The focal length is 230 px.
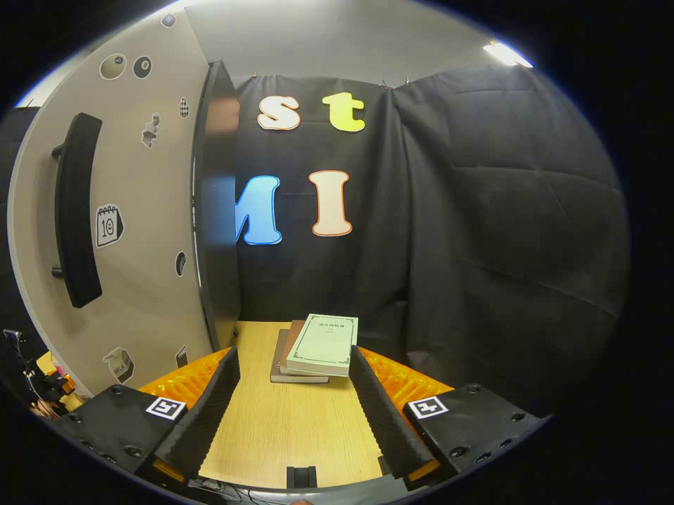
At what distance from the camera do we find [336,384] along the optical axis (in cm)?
50.3

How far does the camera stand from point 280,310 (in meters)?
0.84

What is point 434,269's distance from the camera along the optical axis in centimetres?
75.3

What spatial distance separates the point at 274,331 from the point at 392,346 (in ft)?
1.64

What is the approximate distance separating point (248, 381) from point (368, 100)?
49.62 inches

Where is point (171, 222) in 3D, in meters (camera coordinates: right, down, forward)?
(-0.241, -0.053, 0.261)

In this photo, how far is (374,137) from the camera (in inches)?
31.38

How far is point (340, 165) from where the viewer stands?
801mm

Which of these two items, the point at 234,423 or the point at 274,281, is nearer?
the point at 234,423

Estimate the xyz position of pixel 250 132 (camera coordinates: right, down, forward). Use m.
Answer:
(-0.309, -0.539, 0.711)

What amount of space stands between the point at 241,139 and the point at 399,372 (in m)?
0.92

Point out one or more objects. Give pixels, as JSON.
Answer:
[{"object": "table", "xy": [285, 428]}]

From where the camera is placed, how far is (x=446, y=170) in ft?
2.23

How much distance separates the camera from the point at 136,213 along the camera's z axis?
17.2 cm

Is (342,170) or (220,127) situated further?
(342,170)

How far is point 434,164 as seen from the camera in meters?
0.71

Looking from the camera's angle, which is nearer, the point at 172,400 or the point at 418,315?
the point at 172,400

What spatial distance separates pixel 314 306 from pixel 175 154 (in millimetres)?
768
